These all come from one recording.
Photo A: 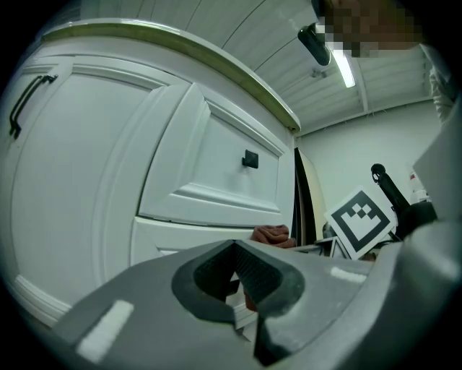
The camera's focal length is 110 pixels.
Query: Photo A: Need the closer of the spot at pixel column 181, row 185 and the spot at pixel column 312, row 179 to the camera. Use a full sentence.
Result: Of the spot at pixel column 181, row 185 and the spot at pixel column 312, row 179, the one in front from the camera's view is the spot at pixel column 181, row 185.
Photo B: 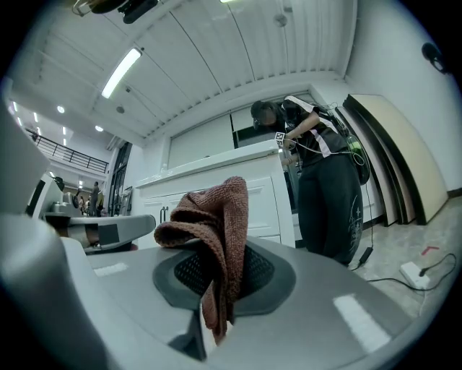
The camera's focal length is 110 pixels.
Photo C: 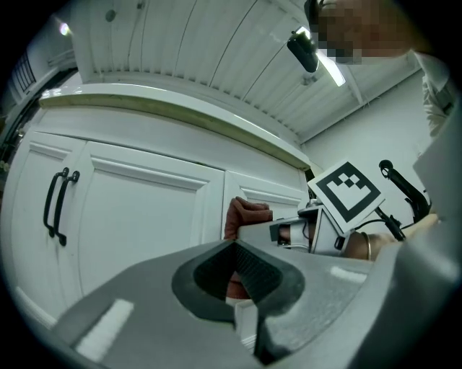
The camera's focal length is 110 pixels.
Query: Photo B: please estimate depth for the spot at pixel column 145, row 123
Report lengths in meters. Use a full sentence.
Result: The photo places the spot at pixel column 145, row 123 at a depth of 2.388 m.
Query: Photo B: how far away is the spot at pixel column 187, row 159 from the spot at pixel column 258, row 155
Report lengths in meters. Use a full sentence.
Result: The actual distance between the spot at pixel column 258, row 155 and the spot at pixel column 187, row 159 is close to 2.187 m.
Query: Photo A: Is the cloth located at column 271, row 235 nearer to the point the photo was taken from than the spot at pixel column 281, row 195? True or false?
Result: true
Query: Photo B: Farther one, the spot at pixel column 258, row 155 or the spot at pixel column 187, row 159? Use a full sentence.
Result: Measured from the camera, the farther of the spot at pixel column 258, row 155 and the spot at pixel column 187, row 159 is the spot at pixel column 187, row 159.
